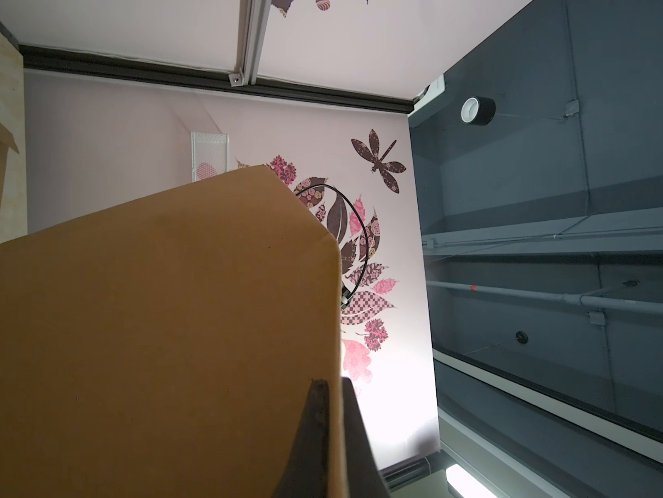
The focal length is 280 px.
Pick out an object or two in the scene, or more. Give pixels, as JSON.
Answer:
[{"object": "paper", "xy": [141, 344]}]

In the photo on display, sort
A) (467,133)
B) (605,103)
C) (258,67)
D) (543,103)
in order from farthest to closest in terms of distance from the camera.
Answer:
(467,133)
(543,103)
(605,103)
(258,67)

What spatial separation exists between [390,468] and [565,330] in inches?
88.08

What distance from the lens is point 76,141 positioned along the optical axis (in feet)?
1.86

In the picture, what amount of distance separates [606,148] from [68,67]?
286.0 centimetres

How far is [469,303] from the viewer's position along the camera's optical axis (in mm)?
3072

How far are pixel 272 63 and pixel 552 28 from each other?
8.905ft

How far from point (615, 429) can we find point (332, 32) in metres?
1.98

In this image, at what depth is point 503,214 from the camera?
267.3cm

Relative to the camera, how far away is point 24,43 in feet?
1.70

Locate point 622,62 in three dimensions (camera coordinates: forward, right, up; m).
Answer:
(1.847, 1.932, 1.159)

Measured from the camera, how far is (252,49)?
573 millimetres

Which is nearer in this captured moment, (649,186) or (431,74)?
(431,74)

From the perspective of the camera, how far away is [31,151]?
53.8 centimetres

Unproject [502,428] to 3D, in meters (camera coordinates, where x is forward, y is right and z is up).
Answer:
(2.479, 1.469, -1.446)

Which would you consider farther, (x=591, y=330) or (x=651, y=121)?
(x=591, y=330)

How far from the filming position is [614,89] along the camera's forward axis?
1896 mm

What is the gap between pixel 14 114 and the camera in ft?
1.52
